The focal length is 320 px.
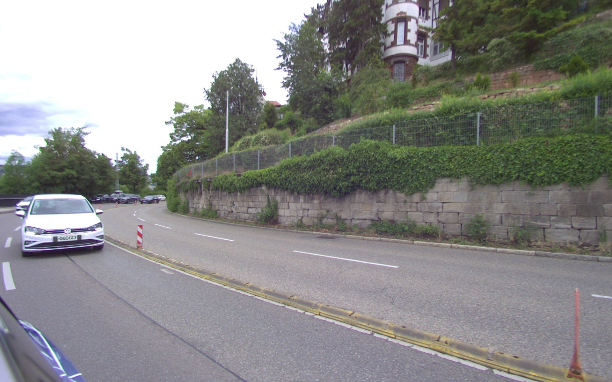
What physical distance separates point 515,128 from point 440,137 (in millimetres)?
2023

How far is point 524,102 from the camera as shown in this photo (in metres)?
8.76

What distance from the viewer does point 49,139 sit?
177ft

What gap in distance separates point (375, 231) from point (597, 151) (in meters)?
5.97

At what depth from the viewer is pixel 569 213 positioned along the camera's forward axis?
7569mm

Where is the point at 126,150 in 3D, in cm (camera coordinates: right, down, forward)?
(-3976, -868, 7217)

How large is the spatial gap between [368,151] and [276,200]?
18.4 ft

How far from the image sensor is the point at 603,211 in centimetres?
719

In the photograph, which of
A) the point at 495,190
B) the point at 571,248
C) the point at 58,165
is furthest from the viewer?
the point at 58,165

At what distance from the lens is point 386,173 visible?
1040cm

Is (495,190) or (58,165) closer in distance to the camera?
(495,190)

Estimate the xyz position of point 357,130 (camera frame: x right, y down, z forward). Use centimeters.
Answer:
(211, -217, 1196)

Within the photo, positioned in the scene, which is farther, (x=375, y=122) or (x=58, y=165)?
(x=58, y=165)

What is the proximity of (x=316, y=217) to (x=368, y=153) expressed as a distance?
354 centimetres

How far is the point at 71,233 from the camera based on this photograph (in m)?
9.08

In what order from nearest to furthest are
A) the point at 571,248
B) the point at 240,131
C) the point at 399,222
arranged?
the point at 571,248, the point at 399,222, the point at 240,131

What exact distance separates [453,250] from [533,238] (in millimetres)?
1883

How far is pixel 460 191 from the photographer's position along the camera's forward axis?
920cm

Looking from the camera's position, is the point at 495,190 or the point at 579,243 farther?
the point at 495,190

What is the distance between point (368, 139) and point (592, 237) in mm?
6636

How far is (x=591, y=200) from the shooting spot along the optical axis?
24.0 feet

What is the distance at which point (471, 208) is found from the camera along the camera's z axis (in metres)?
8.94

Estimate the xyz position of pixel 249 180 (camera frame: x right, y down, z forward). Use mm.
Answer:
(-2606, -485, 15936)
